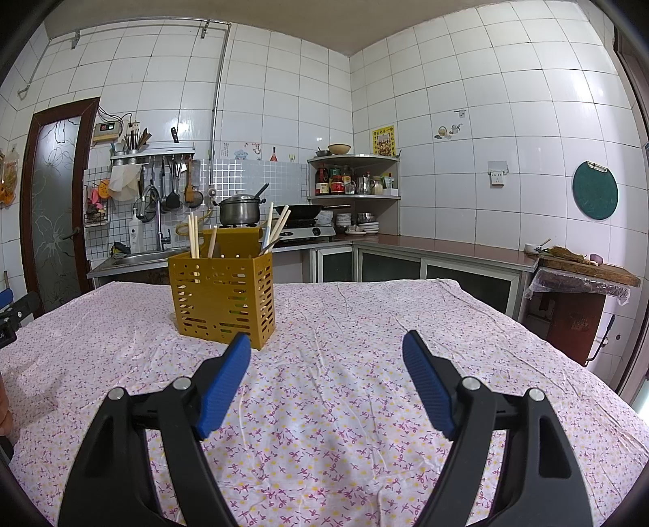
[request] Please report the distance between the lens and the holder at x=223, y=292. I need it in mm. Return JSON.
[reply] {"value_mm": 325}
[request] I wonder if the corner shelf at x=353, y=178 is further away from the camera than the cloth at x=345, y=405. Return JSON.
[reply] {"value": true}
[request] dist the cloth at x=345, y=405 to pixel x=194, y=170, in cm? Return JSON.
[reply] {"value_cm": 166.9}
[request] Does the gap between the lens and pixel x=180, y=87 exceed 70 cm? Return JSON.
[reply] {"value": true}
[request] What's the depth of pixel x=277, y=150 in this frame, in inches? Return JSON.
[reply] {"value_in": 70.6}
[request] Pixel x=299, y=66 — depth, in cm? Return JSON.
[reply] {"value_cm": 173.5}
